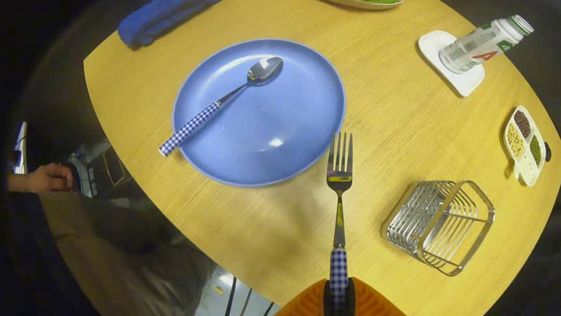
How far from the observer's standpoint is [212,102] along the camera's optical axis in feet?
0.89

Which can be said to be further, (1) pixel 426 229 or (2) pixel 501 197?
(2) pixel 501 197

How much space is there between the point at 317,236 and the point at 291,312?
0.17m

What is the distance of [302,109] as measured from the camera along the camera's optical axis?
27.0 centimetres

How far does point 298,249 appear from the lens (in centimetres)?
25.3

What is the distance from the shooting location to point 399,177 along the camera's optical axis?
10.33 inches

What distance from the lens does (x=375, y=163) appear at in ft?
0.87

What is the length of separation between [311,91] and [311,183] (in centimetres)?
13.0

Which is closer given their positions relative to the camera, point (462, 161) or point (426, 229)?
point (426, 229)

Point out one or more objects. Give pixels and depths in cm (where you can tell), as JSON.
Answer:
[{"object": "spoon", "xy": [225, 101], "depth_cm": 26.2}, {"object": "plate", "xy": [301, 122], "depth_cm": 26.8}, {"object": "fork", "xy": [339, 198]}, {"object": "wire cutlery holder", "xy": [440, 226]}]

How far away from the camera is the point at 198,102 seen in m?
0.27

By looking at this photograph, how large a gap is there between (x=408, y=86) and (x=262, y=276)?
0.36 metres

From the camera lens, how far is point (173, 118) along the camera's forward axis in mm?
247

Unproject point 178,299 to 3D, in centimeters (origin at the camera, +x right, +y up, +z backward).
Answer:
(-21.3, -27.1, -31.0)

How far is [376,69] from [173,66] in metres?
0.30

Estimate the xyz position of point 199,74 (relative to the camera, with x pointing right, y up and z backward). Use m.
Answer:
(-0.108, 0.122, -0.259)

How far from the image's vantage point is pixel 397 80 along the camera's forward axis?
28.5cm
